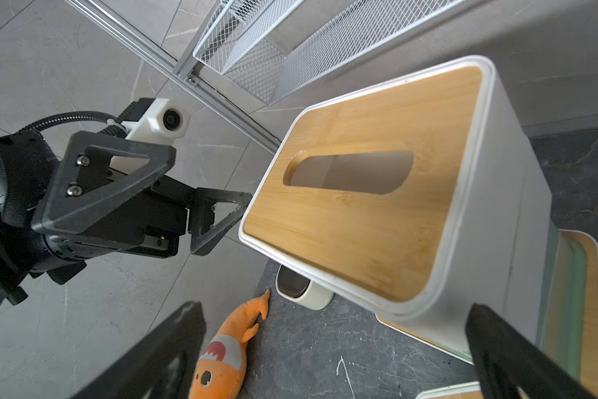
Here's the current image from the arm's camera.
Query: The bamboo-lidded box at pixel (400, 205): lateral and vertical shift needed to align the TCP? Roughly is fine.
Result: 0.03 metres to the right, then 0.02 metres up
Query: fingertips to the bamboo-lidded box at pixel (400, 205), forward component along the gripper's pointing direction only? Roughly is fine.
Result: 0.04 metres
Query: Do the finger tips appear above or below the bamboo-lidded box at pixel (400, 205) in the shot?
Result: below
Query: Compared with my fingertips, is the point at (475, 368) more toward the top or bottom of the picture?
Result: bottom
